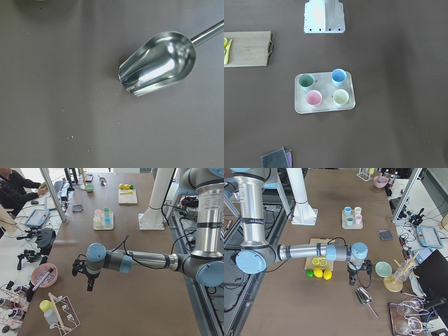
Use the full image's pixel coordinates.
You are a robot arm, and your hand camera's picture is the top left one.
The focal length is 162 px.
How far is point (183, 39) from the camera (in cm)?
29.7
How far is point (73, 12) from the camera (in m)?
0.331
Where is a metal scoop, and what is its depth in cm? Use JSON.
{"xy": [157, 62], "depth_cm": 31.3}
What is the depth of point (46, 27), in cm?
33.2
